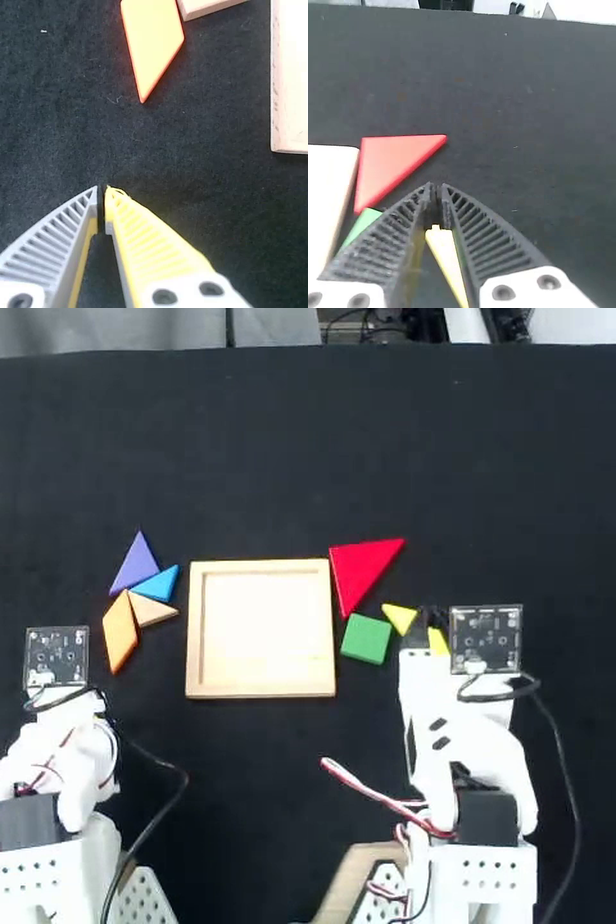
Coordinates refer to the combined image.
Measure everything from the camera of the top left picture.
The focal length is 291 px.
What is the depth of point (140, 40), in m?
0.13
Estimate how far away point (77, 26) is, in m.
0.14
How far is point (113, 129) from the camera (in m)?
0.14
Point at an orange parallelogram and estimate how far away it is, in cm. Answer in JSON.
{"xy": [151, 42], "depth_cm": 13.0}
